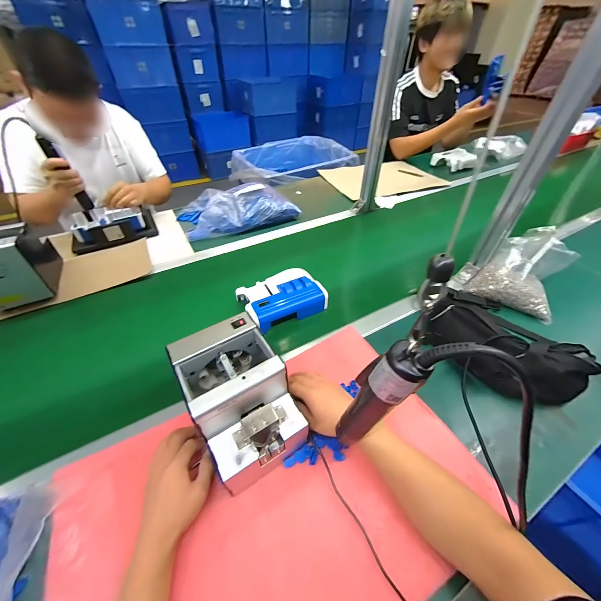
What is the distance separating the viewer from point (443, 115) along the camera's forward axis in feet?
4.834

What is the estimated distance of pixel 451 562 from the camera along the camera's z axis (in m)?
0.310

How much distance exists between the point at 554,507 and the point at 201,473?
2.446 ft

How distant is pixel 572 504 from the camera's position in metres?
0.551

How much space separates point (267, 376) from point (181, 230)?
2.438 ft

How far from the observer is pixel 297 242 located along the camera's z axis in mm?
1002

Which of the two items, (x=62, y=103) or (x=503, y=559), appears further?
(x=62, y=103)

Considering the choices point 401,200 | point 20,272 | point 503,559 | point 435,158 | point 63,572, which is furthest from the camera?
point 435,158

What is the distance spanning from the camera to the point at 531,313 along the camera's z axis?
607mm

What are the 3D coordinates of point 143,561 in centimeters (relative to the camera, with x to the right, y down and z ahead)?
(-16.8, 28.0, 29.0)

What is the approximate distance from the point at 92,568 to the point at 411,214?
116.1cm

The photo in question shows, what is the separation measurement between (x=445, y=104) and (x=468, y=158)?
37.7 cm

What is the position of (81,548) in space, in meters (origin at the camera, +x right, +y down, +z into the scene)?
(-0.265, 0.300, 0.326)

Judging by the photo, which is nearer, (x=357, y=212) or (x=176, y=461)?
(x=176, y=461)

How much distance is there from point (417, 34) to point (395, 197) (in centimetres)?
84.4

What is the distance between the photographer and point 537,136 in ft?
1.627

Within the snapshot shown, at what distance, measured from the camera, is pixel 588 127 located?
156.2 centimetres

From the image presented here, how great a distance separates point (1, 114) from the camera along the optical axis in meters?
0.802

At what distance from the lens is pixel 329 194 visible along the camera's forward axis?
1106 millimetres

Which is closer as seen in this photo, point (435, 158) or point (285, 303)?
point (285, 303)

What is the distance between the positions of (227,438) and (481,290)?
0.633 meters

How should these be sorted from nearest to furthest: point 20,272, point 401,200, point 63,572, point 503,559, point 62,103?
point 503,559
point 63,572
point 20,272
point 62,103
point 401,200

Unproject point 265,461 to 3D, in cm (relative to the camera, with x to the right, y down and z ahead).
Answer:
(-4.5, 20.6, 34.6)
